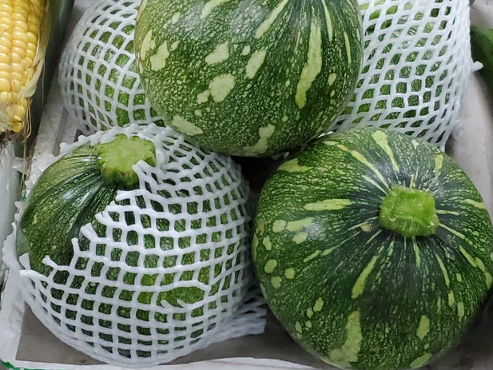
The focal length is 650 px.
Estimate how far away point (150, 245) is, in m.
0.352
